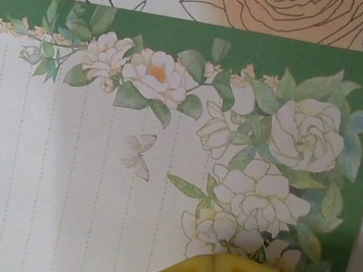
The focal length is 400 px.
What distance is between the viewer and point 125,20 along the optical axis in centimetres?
10.0

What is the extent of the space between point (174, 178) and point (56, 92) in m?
0.042

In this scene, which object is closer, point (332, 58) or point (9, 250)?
point (332, 58)

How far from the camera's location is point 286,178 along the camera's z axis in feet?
0.282

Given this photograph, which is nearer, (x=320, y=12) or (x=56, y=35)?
(x=320, y=12)

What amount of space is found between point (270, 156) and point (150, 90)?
33mm

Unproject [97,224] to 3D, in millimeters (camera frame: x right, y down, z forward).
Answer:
(-22, 24, 111)

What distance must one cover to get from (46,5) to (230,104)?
2.34 inches

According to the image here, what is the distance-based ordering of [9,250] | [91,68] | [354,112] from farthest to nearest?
1. [9,250]
2. [91,68]
3. [354,112]

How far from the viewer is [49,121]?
0.375ft

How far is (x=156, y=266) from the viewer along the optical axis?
10.3 cm

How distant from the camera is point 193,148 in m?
0.095

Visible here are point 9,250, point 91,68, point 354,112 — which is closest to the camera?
point 354,112

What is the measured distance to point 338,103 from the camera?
0.261 ft

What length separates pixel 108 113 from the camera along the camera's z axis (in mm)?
105

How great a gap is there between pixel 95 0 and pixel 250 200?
6.4 cm

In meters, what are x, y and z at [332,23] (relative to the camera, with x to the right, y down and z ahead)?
(0.031, -0.023, 0.078)

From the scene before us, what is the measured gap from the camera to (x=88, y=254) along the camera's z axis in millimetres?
113

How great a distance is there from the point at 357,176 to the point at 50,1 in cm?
9.0

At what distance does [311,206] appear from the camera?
0.276 ft

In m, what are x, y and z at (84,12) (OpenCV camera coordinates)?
(-0.025, -0.032, 0.105)

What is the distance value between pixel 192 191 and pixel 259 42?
0.125 ft

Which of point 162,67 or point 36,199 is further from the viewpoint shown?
point 36,199
